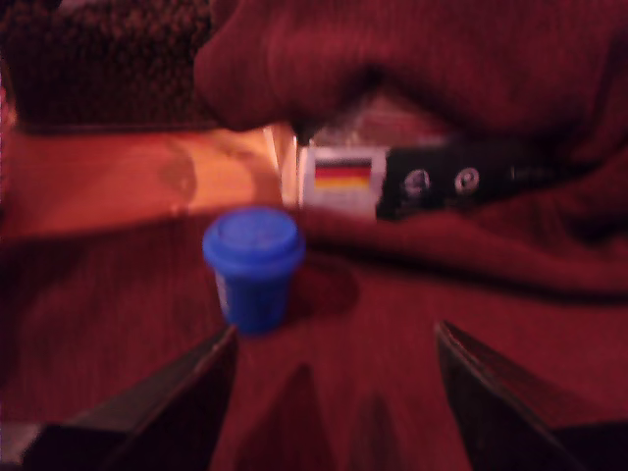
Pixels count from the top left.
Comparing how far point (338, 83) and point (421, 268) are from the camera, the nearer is point (338, 83).
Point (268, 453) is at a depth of 133 mm.
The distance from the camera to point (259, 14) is 187 mm.
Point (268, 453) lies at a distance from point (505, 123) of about 150 mm.
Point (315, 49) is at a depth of 163 mm.
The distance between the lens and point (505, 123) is 179 mm.
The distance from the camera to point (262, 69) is 182 mm.
